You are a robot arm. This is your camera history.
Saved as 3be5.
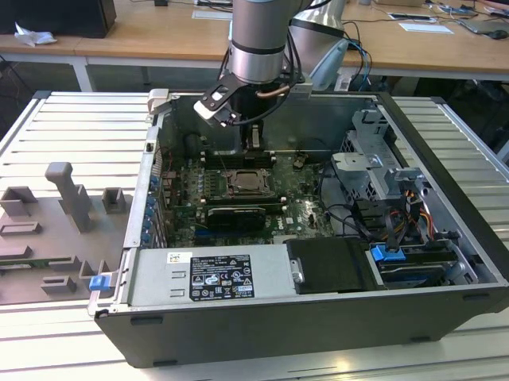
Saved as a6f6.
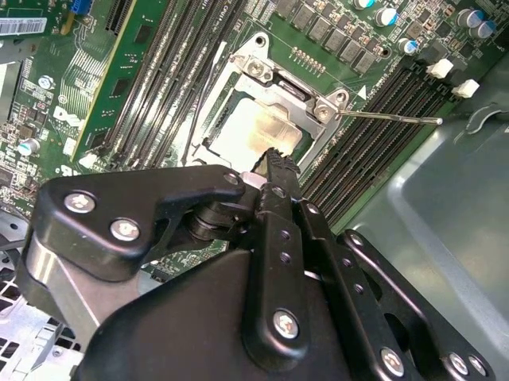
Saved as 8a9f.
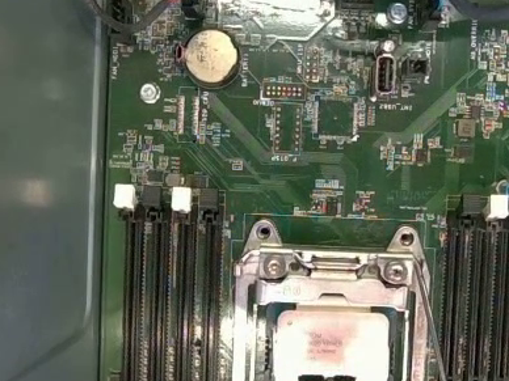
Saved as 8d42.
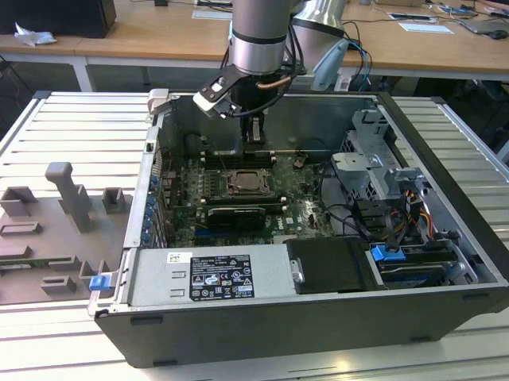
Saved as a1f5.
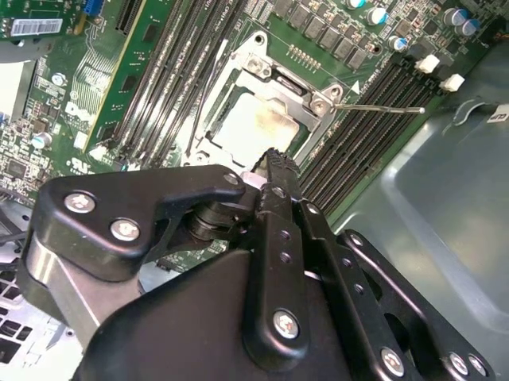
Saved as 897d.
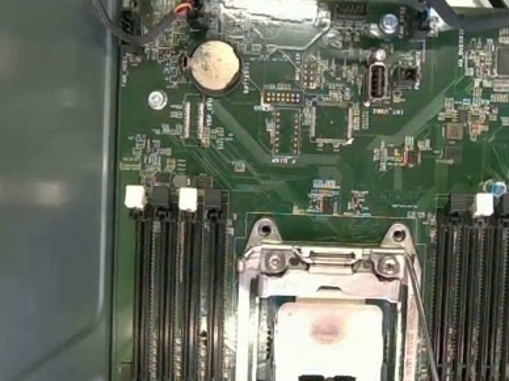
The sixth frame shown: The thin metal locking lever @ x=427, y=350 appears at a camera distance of 20.9 cm.
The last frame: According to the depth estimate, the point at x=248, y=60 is 21.6 cm from the camera.
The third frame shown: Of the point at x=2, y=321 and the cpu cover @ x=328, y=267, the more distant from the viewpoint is the cpu cover @ x=328, y=267.
